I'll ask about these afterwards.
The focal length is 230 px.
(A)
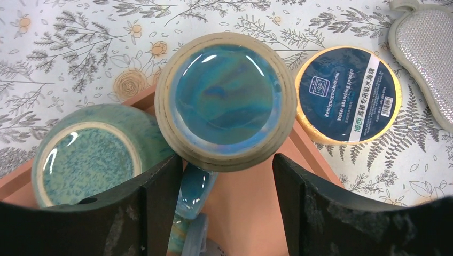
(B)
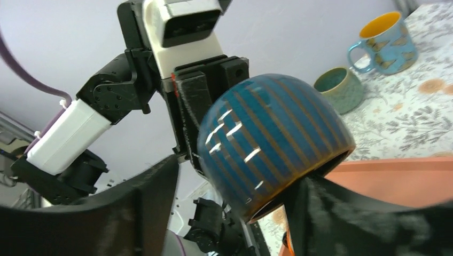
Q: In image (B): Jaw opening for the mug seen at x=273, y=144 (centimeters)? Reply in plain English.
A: The breadth of the mug seen at x=273, y=144 is about 7.1 cm.
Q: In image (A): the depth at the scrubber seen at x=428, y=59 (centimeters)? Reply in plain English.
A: In camera coordinates, the scrubber seen at x=428, y=59 has a depth of 24.9 cm.
